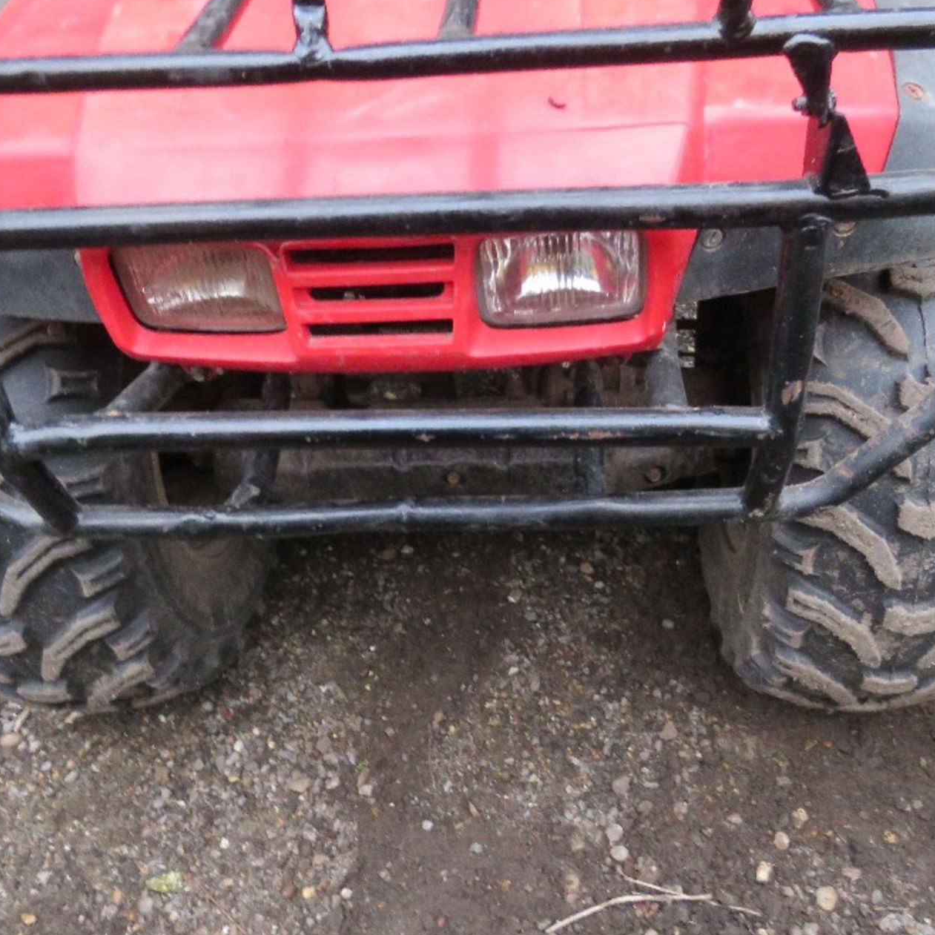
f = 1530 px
The larger object between the amber headlight lens seen at (x=200, y=286) and the small twig on ground seen at (x=649, y=897) turns out to be the small twig on ground.
In this image, the depth of the amber headlight lens seen at (x=200, y=286) is roughly 1.14 m.
Relative to the camera, the front left tyre seen at (x=39, y=577) sits at a depth of 1.39 m.
